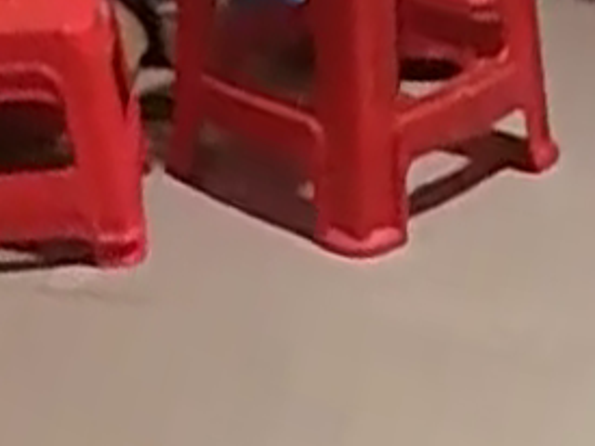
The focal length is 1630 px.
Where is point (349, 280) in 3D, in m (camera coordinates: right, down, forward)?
(0.057, 0.063, 1.789)

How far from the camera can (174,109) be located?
2034 mm

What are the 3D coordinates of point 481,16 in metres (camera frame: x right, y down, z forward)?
(0.234, -0.262, 2.072)

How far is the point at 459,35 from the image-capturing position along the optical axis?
2.092 meters

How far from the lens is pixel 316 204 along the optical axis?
1.927m

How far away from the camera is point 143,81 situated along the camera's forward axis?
6.947 feet

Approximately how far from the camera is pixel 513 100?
201.2 centimetres

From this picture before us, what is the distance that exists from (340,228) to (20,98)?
1.329 ft

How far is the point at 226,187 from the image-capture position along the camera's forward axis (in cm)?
202.6

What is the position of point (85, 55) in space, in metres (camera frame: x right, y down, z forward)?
(-0.225, -0.178, 1.757)

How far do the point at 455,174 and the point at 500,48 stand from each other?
0.164 meters

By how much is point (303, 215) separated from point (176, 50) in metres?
0.268

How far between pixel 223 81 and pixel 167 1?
202 mm

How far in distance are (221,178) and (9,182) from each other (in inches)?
11.83

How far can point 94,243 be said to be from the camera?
5.905 ft

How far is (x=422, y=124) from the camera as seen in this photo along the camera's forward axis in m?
1.951

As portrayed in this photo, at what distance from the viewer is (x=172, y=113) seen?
2039 mm
